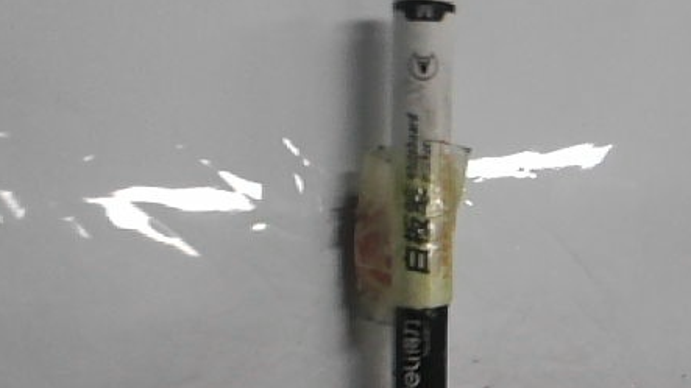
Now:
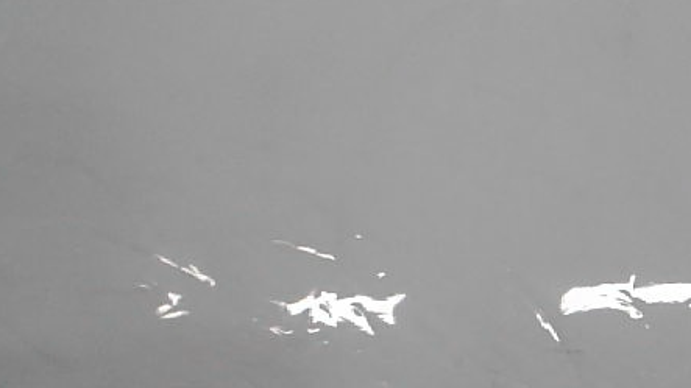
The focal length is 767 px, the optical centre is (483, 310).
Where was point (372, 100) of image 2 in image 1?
out of view
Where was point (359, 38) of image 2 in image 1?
out of view
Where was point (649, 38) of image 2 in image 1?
out of view
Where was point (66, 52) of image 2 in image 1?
out of view
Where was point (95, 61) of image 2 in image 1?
out of view
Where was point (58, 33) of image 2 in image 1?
out of view
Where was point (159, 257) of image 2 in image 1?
out of view
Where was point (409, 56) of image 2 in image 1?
out of view
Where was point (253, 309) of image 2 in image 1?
out of view
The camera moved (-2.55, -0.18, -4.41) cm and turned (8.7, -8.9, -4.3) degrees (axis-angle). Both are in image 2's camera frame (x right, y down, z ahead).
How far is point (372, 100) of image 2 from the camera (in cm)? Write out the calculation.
In image 1: out of view, so can't triangulate
Depth ≈ 21.7 cm
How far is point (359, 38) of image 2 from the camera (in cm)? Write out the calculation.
In image 1: out of view, so can't triangulate
Depth ≈ 21.3 cm
